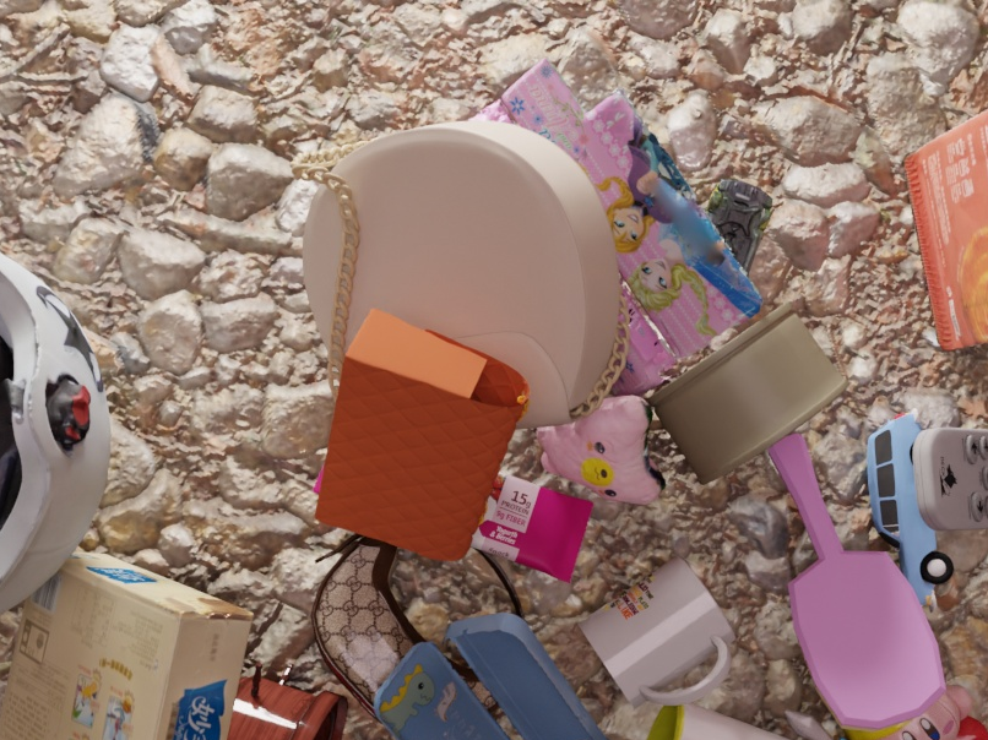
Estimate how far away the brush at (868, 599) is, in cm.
82.9
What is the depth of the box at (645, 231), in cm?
78.9
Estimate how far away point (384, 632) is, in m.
0.788
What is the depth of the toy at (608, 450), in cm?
82.3
